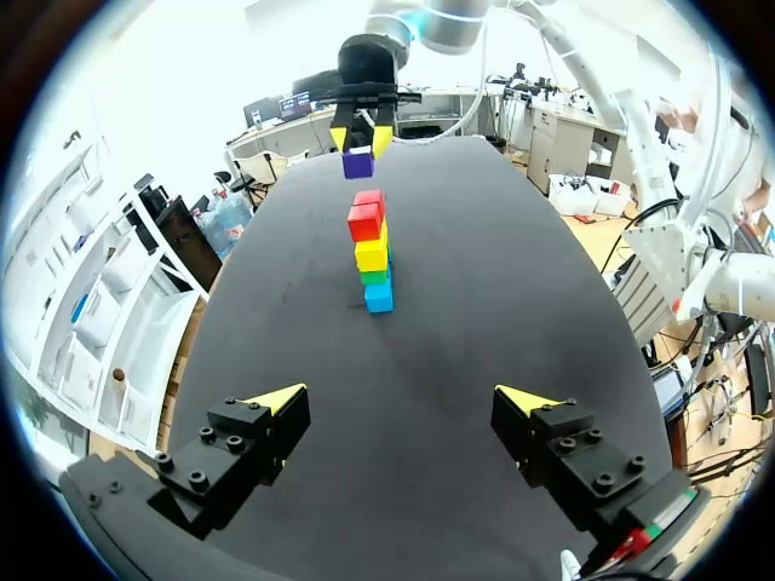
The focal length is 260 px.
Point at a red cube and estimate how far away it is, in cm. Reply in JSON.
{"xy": [365, 218], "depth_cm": 25.1}
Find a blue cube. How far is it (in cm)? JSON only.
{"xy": [378, 295], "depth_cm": 30.1}
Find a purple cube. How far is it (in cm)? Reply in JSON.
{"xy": [359, 162], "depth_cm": 24.8}
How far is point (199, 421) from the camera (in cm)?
23.5
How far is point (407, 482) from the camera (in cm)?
19.3
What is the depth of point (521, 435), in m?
0.08
